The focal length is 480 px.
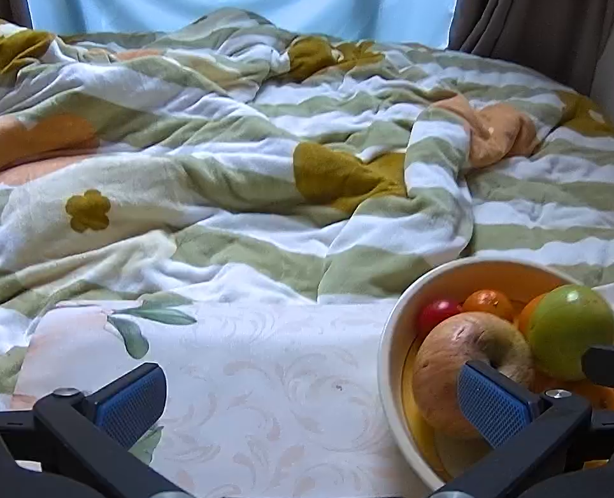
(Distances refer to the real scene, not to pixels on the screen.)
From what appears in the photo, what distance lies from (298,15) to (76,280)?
1.062 metres

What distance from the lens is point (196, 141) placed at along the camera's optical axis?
726mm

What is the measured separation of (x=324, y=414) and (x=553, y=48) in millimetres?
1364

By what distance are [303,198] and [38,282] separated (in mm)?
378

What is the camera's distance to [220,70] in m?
0.876

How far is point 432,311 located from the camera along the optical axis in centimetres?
28.8

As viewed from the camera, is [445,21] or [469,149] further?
[445,21]

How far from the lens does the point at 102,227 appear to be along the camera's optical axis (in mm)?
594

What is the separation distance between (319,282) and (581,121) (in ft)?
2.539

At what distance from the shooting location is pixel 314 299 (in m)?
0.550

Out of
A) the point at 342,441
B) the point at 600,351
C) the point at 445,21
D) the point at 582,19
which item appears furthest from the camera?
the point at 445,21

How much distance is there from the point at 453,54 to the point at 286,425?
3.694 feet

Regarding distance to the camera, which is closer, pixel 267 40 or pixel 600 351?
pixel 600 351

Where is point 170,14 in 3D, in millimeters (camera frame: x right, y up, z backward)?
(-401, 692, -1235)

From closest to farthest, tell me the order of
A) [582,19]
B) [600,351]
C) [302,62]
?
[600,351] < [302,62] < [582,19]

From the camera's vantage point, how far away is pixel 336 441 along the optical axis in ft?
0.832

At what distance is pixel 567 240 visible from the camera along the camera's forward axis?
629mm

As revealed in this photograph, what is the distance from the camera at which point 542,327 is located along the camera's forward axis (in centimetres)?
22.6

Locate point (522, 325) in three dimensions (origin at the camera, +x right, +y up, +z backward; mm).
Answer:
(134, -48, -272)

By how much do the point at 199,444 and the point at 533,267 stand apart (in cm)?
25.1

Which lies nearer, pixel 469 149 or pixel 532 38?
pixel 469 149

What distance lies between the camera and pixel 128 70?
73.3 centimetres

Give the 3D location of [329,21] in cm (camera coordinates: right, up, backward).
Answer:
(6.6, 67.9, -130.0)
